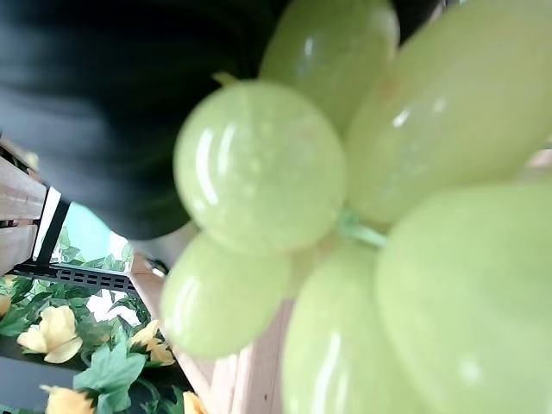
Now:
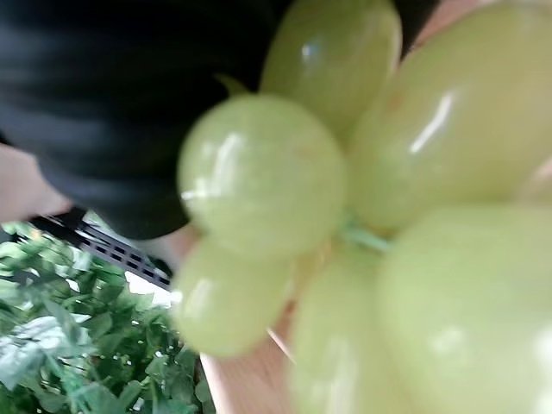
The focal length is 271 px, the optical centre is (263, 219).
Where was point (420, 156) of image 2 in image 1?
moved
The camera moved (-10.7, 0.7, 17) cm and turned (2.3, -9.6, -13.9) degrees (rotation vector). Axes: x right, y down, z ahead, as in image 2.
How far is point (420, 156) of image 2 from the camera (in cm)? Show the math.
Same point in image 1: it moved, so can't triangulate
Depth ≈ 5.3 cm
